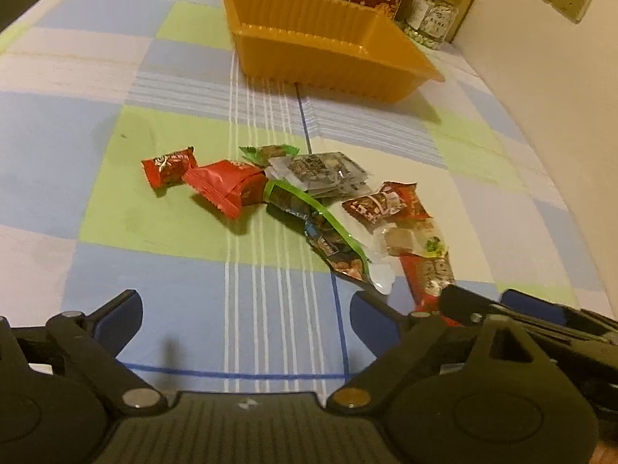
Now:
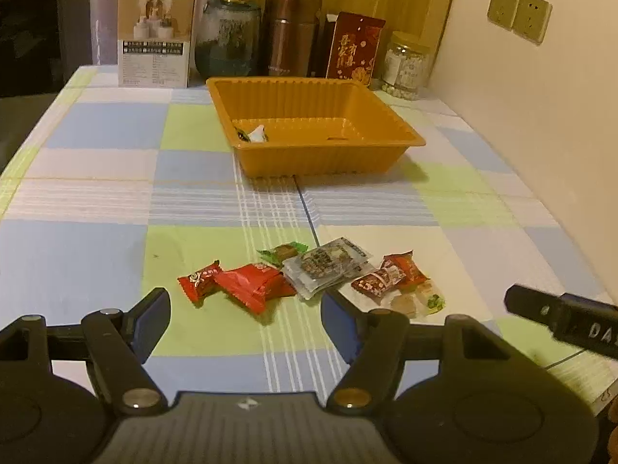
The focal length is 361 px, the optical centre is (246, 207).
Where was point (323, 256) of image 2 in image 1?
[317, 161]
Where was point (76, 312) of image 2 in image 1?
[27, 188]
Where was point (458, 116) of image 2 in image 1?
[478, 76]
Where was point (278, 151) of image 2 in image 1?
[283, 48]
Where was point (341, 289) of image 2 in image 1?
[332, 207]
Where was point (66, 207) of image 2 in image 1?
[41, 81]
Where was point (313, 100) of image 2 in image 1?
[330, 19]
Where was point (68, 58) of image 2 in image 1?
out of view
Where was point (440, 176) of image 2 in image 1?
[453, 123]
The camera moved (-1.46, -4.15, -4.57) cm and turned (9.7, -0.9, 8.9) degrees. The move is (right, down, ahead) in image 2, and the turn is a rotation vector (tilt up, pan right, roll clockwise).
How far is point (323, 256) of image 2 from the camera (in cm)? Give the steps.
In image 1: (317, 161)
Lens distortion: small
With the camera's turn undone = (317, 161) rotated by (-9.7, 0.9, -8.9) degrees = (319, 211)
Parallax in y = 211 - 256 = -45 px
Pixels from centre = 211 - 207 = 4 px
Depth = (focal length · move down - pixels from centre · move ahead) / parallax = (361 · (-4.15) - 4 · (-4.57)) / (-45) = (-1498.15 - (-18.28)) / (-45) = -1479.87 / (-45) = 32.9 cm
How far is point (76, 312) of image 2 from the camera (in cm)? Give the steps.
In image 1: (27, 188)
Lens distortion: too large to triangulate
Depth by eye ≈ 27.9 cm
